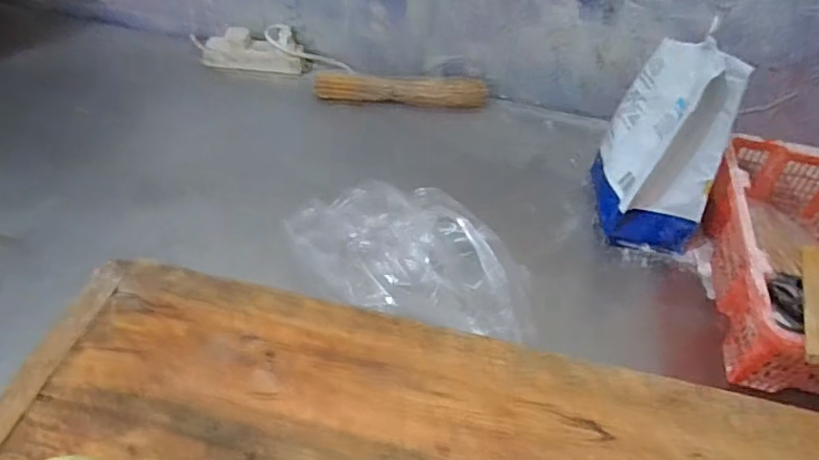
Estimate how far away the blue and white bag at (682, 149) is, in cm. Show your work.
Opposite edges: (715, 16), (635, 247)
Physical size ≈ 33.3 cm
Size in pixels = sqrt((715 - 635)^2 + (247 - 16)^2) = 244 px
Focal length ≈ 580 px
Distance from the camera = focal length * physical size / size in pixels = 580 * 33.3 / 244 = 79.2 cm
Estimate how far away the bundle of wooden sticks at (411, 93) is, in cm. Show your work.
Opposite edges: (312, 86), (489, 94)
Physical size ≈ 31.2 cm
Size in pixels = sqrt((489 - 312)^2 + (94 - 86)^2) = 177 px
Distance from the camera = focal length * physical size / size in pixels = 580 * 31.2 / 177 = 102.2 cm
